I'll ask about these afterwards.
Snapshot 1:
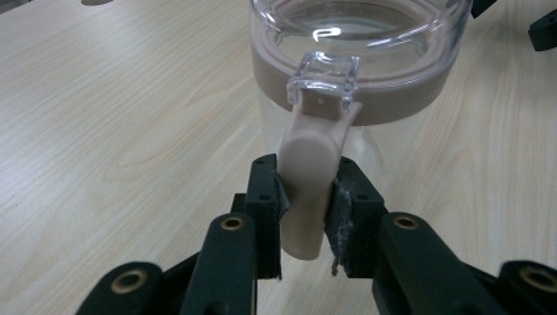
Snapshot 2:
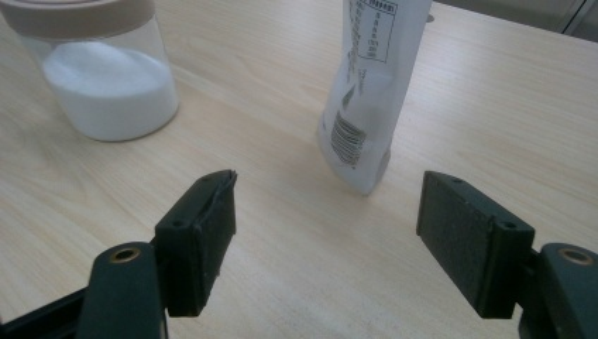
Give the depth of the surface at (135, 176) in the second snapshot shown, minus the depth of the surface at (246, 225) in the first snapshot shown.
13.0cm
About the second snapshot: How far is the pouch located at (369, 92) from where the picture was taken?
15.7cm
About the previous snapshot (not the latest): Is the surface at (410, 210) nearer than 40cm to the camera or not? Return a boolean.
true
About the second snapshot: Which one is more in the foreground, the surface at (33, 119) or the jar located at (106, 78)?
the jar located at (106, 78)
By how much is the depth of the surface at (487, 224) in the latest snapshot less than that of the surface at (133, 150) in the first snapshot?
13.1cm
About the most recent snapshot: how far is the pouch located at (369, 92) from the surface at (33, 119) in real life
25.3cm
